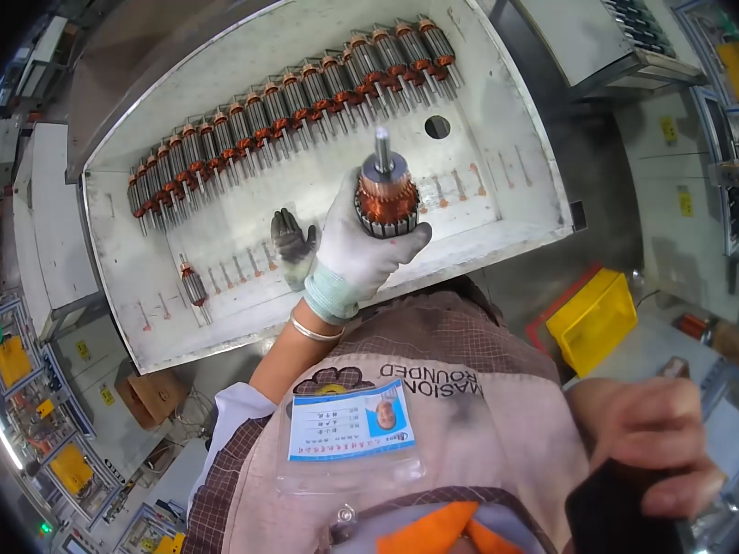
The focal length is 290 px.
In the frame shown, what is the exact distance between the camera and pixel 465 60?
477 millimetres

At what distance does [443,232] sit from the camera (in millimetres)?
719

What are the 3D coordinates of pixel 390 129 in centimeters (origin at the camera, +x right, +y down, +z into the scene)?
(5.0, -38.5, 67.0)

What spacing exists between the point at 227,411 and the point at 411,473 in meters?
0.199

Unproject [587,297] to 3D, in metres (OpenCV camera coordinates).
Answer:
(1.216, 0.107, 1.250)

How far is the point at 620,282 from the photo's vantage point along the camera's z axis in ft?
3.790

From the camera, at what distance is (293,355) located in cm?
26.4

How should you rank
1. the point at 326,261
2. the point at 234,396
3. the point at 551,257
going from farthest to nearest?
the point at 551,257 > the point at 234,396 > the point at 326,261

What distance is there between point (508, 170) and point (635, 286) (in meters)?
1.801

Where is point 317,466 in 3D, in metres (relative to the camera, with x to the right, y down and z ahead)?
(-0.035, 0.122, 0.152)

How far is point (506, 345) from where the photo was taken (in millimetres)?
255

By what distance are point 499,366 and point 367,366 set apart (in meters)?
0.121

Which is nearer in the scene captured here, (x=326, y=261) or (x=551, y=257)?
(x=326, y=261)

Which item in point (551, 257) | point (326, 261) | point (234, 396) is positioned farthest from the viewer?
point (551, 257)

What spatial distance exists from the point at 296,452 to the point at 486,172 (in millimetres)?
733

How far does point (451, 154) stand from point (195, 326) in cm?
95.4

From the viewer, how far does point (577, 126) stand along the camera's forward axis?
1.146 metres

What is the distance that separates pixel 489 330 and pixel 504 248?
0.603 feet

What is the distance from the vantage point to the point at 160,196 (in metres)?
0.635

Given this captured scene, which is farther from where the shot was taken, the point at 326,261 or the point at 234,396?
the point at 234,396

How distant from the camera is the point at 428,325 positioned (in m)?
0.306

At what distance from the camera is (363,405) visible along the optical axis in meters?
0.191
